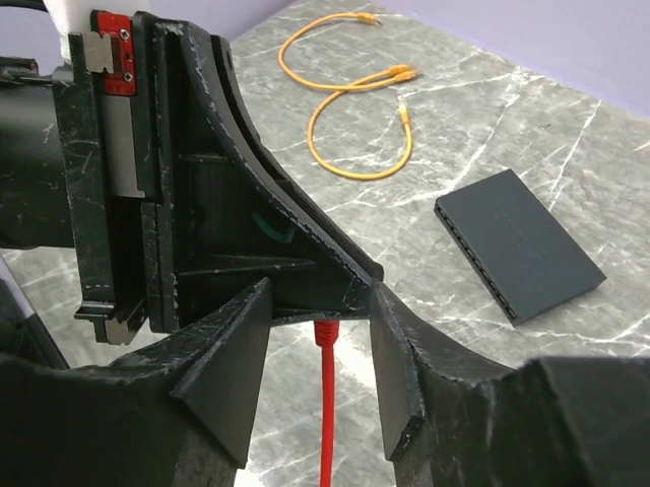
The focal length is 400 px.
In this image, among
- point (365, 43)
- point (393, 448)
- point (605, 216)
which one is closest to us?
point (393, 448)

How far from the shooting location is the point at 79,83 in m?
0.102

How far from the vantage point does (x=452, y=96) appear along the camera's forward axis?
570 mm

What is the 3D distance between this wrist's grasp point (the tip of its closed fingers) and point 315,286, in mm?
6

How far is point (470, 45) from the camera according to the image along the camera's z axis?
62.6cm

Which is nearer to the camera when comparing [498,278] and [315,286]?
[315,286]

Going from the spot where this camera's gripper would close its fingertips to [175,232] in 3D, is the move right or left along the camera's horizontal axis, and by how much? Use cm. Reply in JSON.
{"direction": "left", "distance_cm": 4.5}

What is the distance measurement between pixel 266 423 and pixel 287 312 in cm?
26.5

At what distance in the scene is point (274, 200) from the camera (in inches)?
5.27

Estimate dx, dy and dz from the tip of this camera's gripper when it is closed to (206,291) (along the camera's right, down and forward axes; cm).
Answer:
(-4.2, 0.0, 0.0)

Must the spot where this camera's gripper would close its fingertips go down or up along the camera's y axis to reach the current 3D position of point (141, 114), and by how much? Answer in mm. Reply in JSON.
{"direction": "up", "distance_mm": 54}

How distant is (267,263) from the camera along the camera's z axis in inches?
5.78

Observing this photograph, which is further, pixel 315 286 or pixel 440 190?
pixel 440 190

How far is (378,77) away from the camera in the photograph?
0.604 m

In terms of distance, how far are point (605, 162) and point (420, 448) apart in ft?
1.790

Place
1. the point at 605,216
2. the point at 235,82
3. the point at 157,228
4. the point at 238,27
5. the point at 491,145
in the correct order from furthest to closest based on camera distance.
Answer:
the point at 238,27 → the point at 491,145 → the point at 605,216 → the point at 235,82 → the point at 157,228

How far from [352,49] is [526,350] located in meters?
0.520

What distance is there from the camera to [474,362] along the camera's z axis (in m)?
0.075

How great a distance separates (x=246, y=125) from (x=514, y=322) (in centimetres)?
35.0

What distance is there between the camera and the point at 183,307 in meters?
0.140

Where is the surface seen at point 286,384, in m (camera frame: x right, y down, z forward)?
(-0.045, 0.140, 0.391)

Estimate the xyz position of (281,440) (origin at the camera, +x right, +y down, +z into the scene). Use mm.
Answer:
(-47, 183, 365)

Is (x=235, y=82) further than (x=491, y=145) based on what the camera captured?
No

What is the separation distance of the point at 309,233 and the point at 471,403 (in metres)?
0.103

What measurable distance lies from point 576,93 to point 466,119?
16.0 cm

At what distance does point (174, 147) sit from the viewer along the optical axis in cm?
11.9

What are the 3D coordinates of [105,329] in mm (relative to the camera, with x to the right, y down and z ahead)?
(-70, 27, 122)
